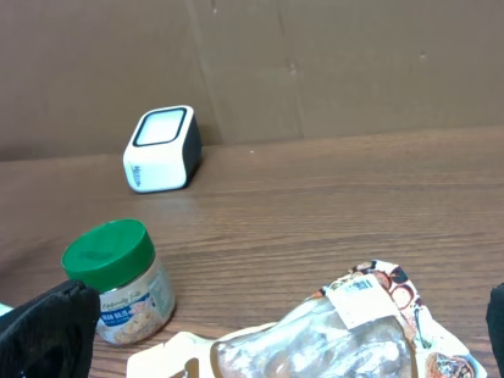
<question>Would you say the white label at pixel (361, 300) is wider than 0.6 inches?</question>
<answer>yes</answer>
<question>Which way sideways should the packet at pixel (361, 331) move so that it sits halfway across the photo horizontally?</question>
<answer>left</answer>
